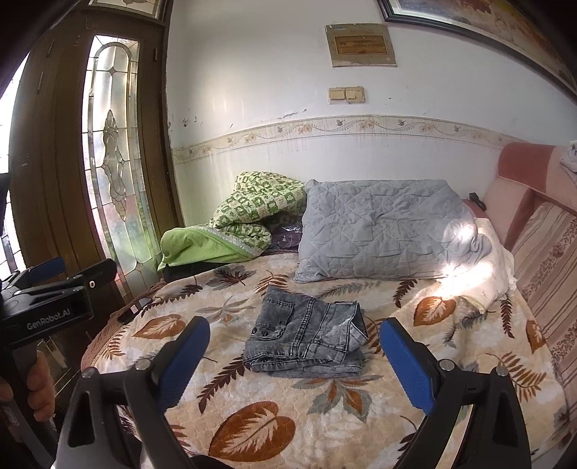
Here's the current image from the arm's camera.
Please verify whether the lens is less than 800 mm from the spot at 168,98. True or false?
false
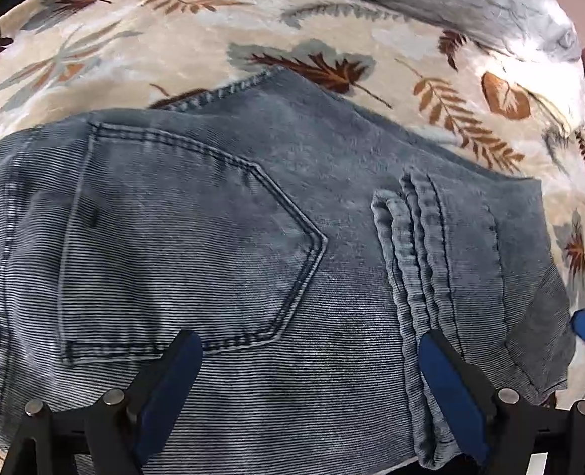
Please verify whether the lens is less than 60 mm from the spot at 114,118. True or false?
false
